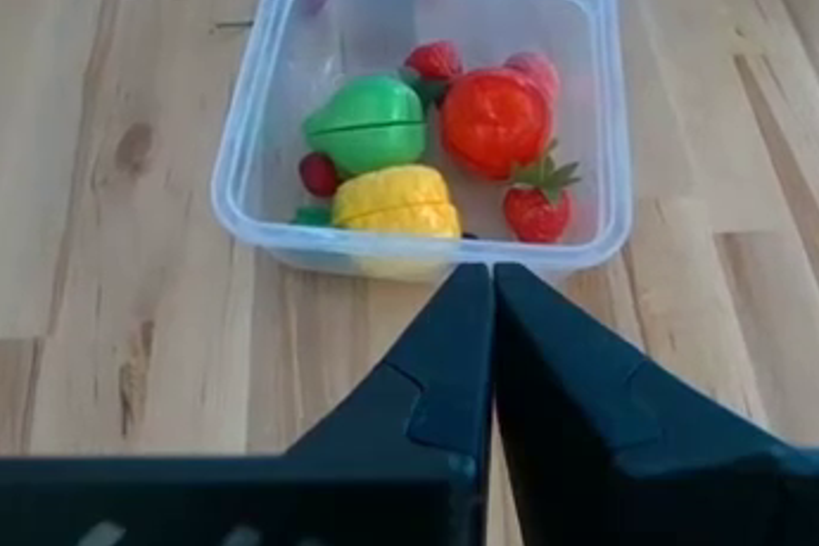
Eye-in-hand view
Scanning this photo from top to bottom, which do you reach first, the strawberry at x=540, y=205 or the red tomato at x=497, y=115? the red tomato
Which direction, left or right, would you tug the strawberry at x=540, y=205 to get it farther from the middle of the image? right
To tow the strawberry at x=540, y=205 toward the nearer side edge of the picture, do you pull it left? no
